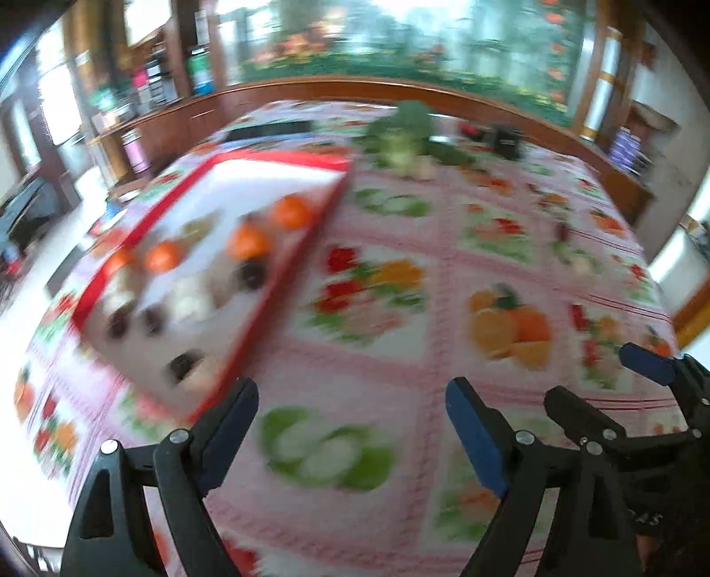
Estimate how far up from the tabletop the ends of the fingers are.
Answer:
44 millimeters.
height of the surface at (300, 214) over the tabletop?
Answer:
20 millimeters.
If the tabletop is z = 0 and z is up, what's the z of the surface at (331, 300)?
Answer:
0 millimeters.
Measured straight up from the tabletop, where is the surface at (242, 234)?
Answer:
28 millimeters.
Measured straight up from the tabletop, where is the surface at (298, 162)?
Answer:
18 millimeters.
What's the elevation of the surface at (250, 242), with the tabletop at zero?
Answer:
24 millimeters.
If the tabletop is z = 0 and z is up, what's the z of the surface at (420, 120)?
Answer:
43 millimeters.
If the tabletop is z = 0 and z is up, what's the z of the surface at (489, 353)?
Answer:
0 millimeters.
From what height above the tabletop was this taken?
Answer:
172 millimeters.
